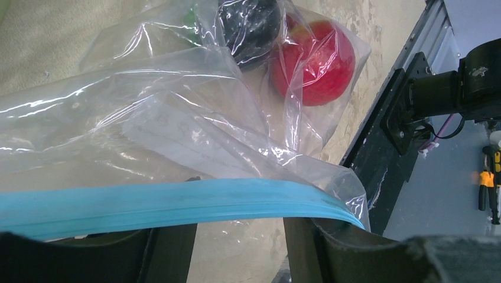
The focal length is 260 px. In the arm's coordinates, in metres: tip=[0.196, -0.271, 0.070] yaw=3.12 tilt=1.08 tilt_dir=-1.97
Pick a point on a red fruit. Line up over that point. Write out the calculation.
Red fruit: at (324, 52)
Where the gripper would land: (201, 181)
Offset right in the image ≈ 0.083 m
Offset up in the image ≈ 0.106 m
Image right, in the arm's axes = (cos(yaw), sin(yaw)) = (cos(3.12), sin(3.12)) = (-1.000, 0.022)
Image up, in the arm's axes = (-sin(yaw), cos(yaw)) = (-0.022, -1.000)
Move = offset right × image right + offset up × image up = 0.083 × (-1.000, 0.022) + 0.106 × (-0.022, -1.000) = (-0.085, -0.104) m
New position = tip + move = (0.196, -0.271) + (-0.085, -0.104) = (0.111, -0.375) m
Length of the move = √((-0.085)² + (-0.104)²) = 0.134 m
Lined up already (within 0.02 m)? 0.134 ≥ 0.02, so no
